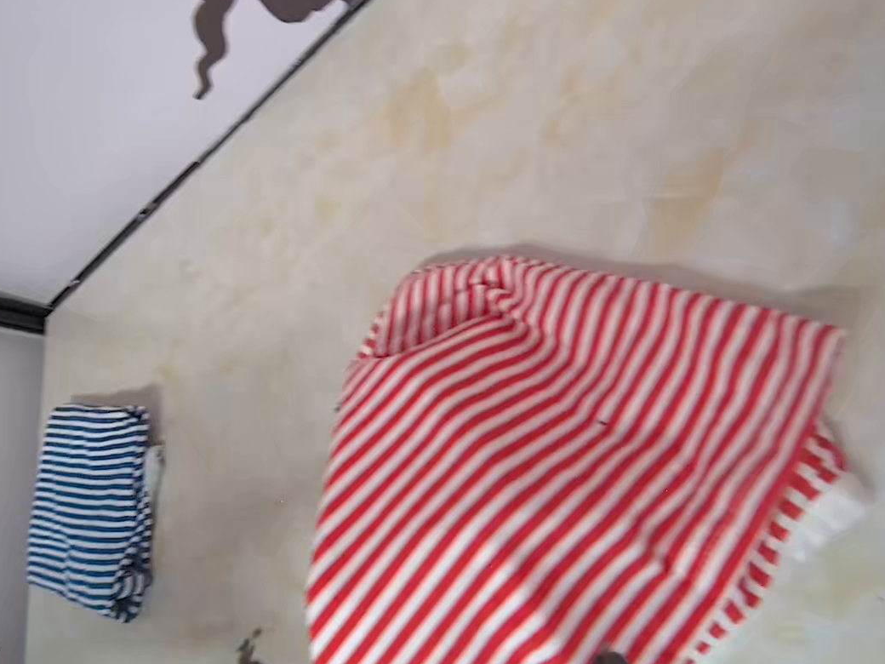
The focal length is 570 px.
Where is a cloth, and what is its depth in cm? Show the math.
Pixel: (584, 465)
Opposite edges: (322, 500), (761, 601)
Size in pixels = sqrt((761 - 322)**2 + (601 - 500)**2) = 450 px
True size ~ 17.6 cm
Depth = focal length * true size / size in pixels = 570 * 17.6 / 450 = 22.3 cm
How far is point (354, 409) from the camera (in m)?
0.273
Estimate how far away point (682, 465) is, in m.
0.237
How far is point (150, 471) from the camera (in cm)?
52.5
